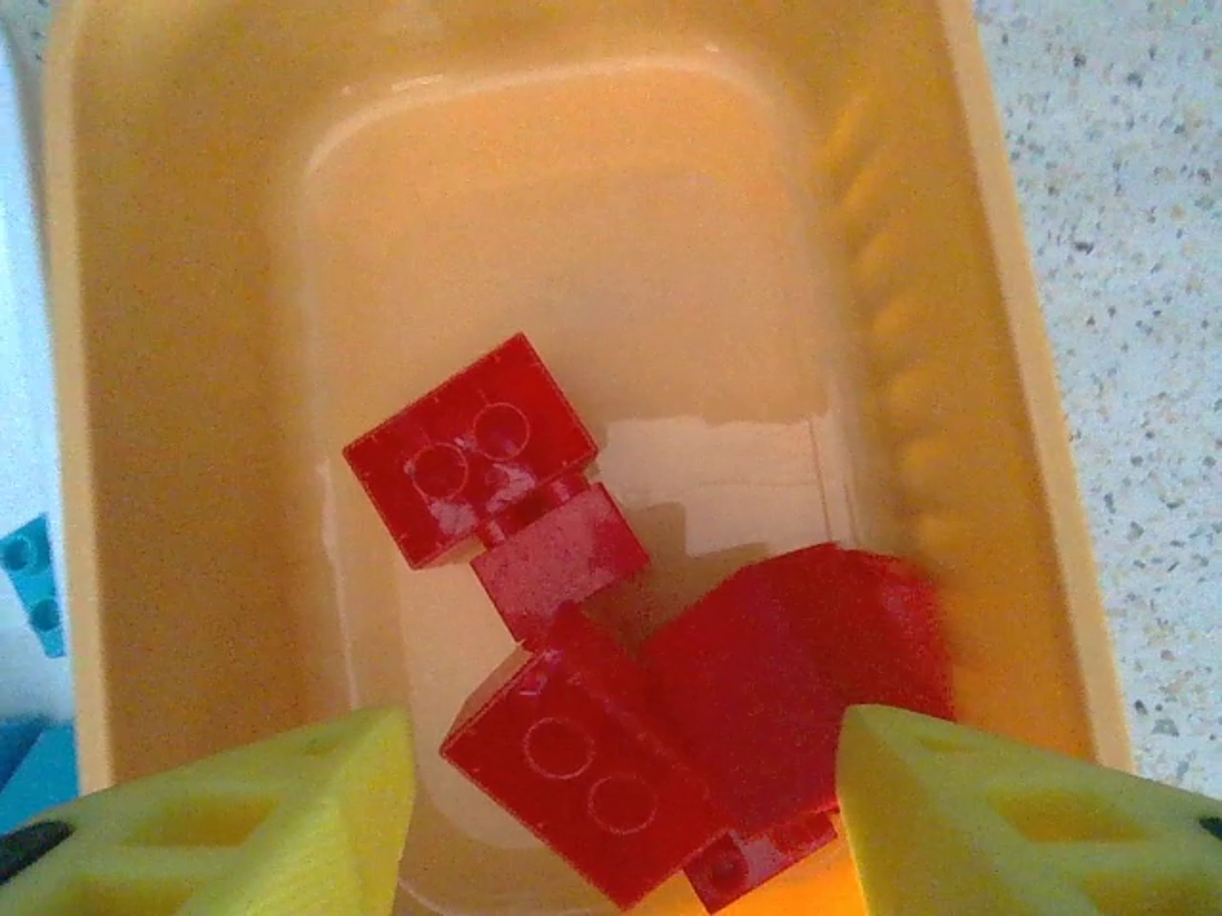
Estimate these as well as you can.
[request] The red lego at column 558, row 735, length end to end?
A: 1.3 cm B: 4.8 cm C: 2.5 cm
[reply] B: 4.8 cm
[request] Would you mind estimating how wide the red lego at column 558, row 735 is?
A: 3.1 cm B: 8.9 cm C: 5.2 cm
[reply] A: 3.1 cm
[request] Find the depth of the blue lego at column 27, row 548.
A: 34.7 cm B: 17.4 cm
[reply] B: 17.4 cm
[request] For this image, determine the depth of the red lego at column 558, row 735.
A: 26.8 cm B: 52.5 cm C: 13.7 cm
[reply] C: 13.7 cm
[request] How far apart, point to point, are the blue lego at column 27, row 548 and the red lego at column 558, row 735?
A: 131.4 cm B: 29.1 cm C: 13.7 cm D: 61.8 cm
[reply] C: 13.7 cm
